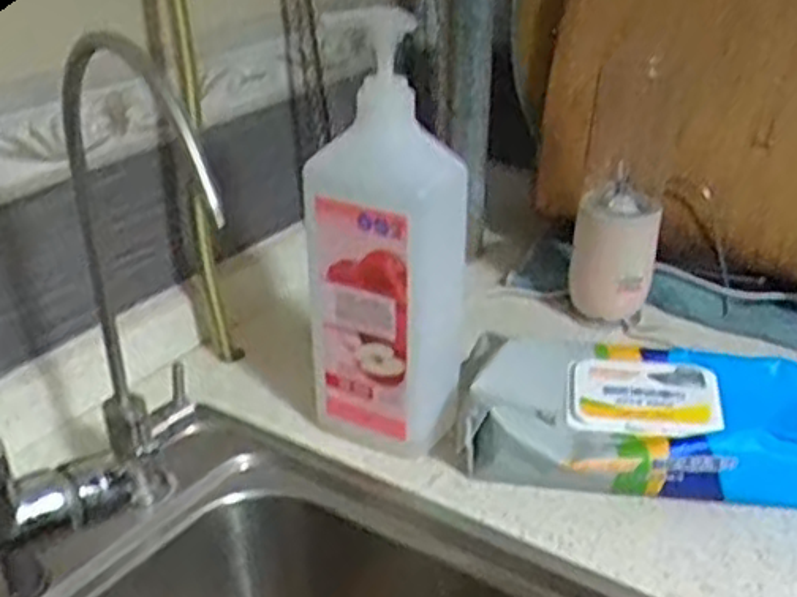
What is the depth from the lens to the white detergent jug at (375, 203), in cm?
61.7
